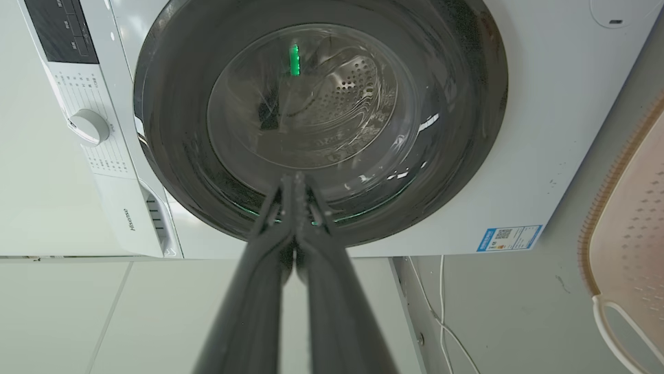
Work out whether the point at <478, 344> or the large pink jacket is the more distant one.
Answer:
Large pink jacket not visible
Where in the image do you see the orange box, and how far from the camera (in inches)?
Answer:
Can't see any orange box
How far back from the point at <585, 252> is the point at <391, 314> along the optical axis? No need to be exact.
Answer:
About 41 inches
